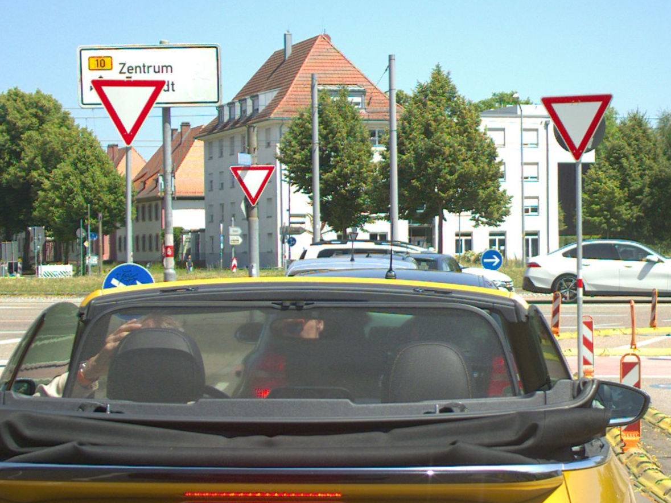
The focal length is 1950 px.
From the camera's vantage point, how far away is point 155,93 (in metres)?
21.4

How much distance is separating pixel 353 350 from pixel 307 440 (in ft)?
2.85

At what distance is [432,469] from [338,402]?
955 millimetres

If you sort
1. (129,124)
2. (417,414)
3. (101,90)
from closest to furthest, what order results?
(417,414) → (129,124) → (101,90)

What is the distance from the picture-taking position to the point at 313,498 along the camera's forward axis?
3.55 m

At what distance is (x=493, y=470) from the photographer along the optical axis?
368 cm

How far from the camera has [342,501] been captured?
11.7ft

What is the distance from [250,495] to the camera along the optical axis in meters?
3.59

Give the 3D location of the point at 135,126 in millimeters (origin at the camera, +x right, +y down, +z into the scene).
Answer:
(-2188, -1360, 21477)

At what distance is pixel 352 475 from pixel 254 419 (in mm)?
996

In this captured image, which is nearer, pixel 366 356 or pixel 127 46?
pixel 366 356

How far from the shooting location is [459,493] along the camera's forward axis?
3.64 metres

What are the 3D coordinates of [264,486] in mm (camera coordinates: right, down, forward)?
(-131, 434, 3628)

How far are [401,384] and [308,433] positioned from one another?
83 cm

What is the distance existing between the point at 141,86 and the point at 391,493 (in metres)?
18.1

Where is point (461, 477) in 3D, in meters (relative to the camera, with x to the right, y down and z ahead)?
(0.24, 0.42, 3.62)

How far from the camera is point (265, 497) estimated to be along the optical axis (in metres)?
3.54

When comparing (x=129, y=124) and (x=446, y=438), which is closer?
(x=446, y=438)

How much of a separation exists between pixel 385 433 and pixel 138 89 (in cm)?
1789

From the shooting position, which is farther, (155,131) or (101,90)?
(101,90)

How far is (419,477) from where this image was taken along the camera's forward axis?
12.0 feet

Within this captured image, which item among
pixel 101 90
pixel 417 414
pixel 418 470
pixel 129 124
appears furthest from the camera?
pixel 101 90

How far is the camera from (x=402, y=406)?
4634 millimetres
